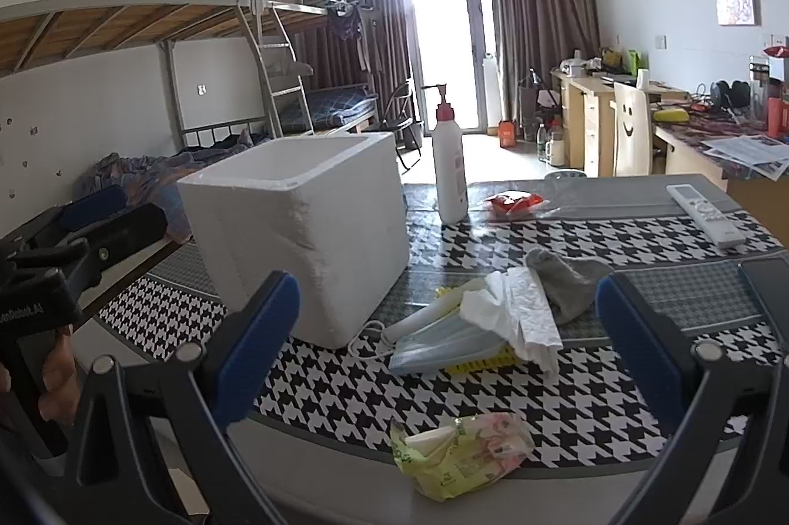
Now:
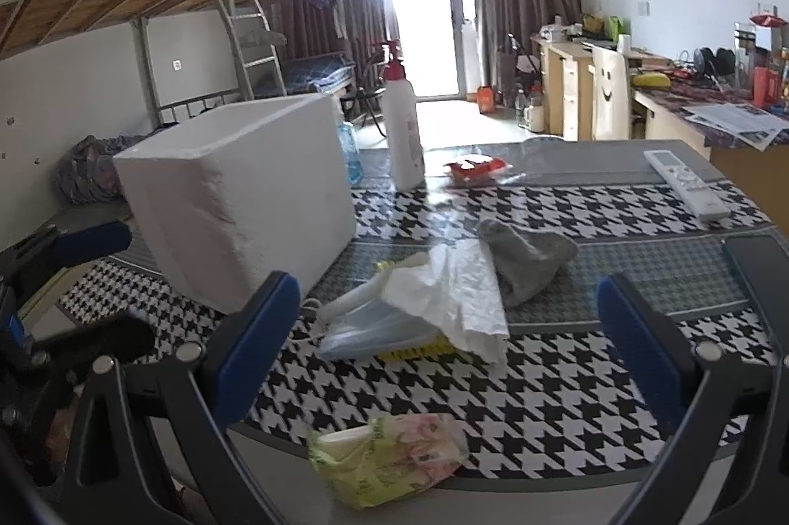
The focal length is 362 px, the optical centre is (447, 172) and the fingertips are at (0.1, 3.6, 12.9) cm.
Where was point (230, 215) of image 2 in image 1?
[313, 242]
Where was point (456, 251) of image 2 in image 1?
[509, 277]
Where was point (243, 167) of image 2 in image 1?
[326, 198]
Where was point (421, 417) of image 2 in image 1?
[495, 415]
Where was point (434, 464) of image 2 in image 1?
[507, 455]
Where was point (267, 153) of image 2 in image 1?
[346, 188]
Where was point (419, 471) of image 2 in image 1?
[493, 463]
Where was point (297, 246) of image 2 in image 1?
[363, 272]
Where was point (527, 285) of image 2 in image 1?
[573, 306]
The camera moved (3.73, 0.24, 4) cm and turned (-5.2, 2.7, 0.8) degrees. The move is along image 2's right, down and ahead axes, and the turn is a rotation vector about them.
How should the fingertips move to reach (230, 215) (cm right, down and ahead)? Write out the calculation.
In image 1: (313, 242)
Lens distortion: too large to triangulate
Depth ≈ 21.6 cm
Right of the camera ≈ -15.0 cm
Down from the camera ≈ 3.0 cm
From the fingertips = (right, down, depth) - fingertips = (-15.0, 3.0, 21.6) - (0.1, 3.6, 12.9) = (-15.1, -0.6, 8.7) cm
Between the fingers? no
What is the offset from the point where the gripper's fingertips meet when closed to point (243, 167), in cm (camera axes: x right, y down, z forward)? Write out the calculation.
In image 1: (326, 198)
Lens distortion: too large to triangulate
Depth ≈ 22.6 cm
Right of the camera ≈ -14.5 cm
Down from the camera ≈ -0.4 cm
From the fingertips = (right, down, depth) - fingertips = (-14.5, -0.4, 22.6) - (0.1, 3.6, 12.9) = (-14.6, -4.0, 9.7) cm
Between the fingers? no
